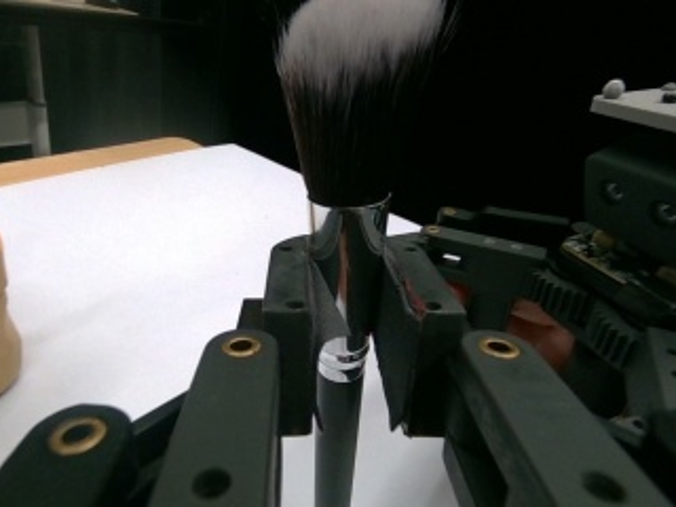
Need the closer of the surface at (550, 258) and the surface at (421, 427) to the camera.
1) the surface at (550, 258)
2) the surface at (421, 427)
Answer:
2)
For this image, determine the depth of the surface at (248, 110).
1) 69.4 centimeters
2) 726.5 centimeters
3) 151.8 centimeters
4) 332.1 centimeters
Answer:
3)
Say which is more distant from the camera: the surface at (362, 349) or the surface at (368, 70).
1) the surface at (362, 349)
2) the surface at (368, 70)
Answer:
1)
